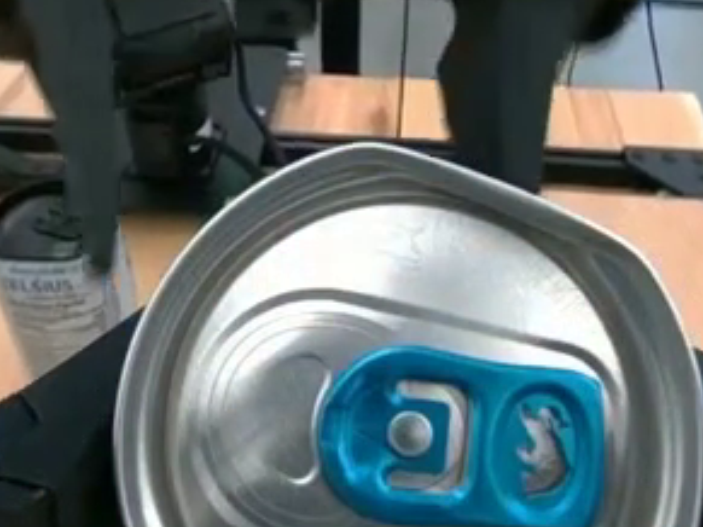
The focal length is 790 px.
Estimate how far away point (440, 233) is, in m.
0.08
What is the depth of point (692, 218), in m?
0.47
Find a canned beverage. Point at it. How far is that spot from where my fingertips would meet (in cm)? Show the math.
Where the fingertips would meet: pixel (384, 323), depth ≈ 10.9 cm
Canned beverage: pixel (414, 404), depth ≈ 7.1 cm
Ahead = object depth - fingertip depth = 7.1 - 10.9 = -3.8 cm
Right of the fingertips ≈ -0.1 cm
Down from the fingertips ≈ 0.1 cm
Distance = √(ahead² + right² + down²) = √((-3.8)² + (-0.1)² + 0.1²) = 3.8 cm
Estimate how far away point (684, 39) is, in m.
2.38
